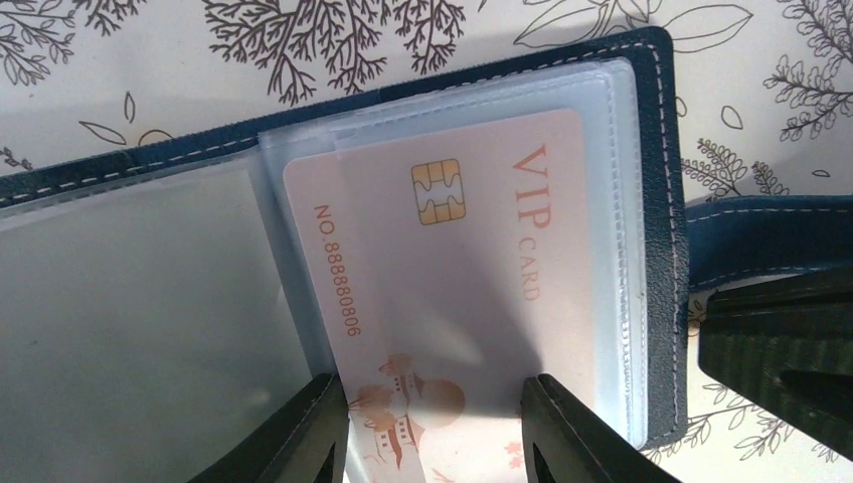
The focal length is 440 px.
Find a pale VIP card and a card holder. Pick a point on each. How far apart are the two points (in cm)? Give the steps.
Pale VIP card: at (443, 223), depth ≈ 8.1 cm
Card holder: at (190, 301), depth ≈ 8.4 cm
Gap in the image plane ≈ 5.1 cm
Depth gap = 8.4 − 8.1 = 0.3 cm
Distance = √(gap in the image plane² + depth gap²) = √(5.1² + 0.3²) = 5.1 cm
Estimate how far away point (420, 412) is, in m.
0.09
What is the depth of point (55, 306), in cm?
8.2
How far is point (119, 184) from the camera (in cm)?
7.9
